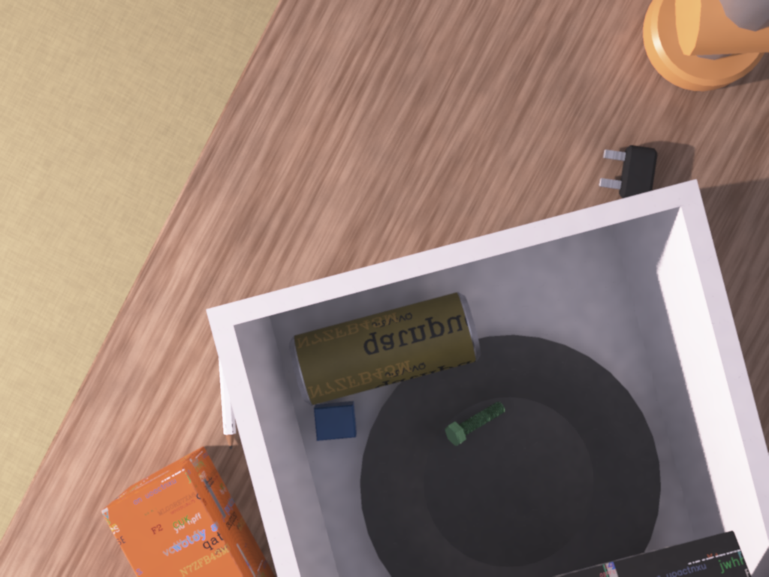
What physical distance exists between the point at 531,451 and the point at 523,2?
34.6cm

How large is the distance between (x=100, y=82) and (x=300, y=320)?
42.00 inches

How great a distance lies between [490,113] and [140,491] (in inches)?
15.13

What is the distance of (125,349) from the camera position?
93.5 centimetres

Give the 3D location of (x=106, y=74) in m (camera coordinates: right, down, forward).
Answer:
(-0.431, -0.331, 1.869)

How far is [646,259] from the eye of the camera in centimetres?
84.2

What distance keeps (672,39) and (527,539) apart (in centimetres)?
39.3

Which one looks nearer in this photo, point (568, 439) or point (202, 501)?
point (202, 501)

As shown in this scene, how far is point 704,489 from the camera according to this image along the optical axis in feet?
2.798

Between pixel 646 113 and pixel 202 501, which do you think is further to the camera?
pixel 646 113

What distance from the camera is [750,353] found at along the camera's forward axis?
93.5 centimetres

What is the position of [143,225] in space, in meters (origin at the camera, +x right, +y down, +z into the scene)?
(-0.373, -0.097, 1.873)

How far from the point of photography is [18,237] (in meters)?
1.873

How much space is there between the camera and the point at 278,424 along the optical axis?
807mm

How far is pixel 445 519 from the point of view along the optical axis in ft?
3.052

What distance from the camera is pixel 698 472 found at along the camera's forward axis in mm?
861

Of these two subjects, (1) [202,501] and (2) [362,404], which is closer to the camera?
(1) [202,501]
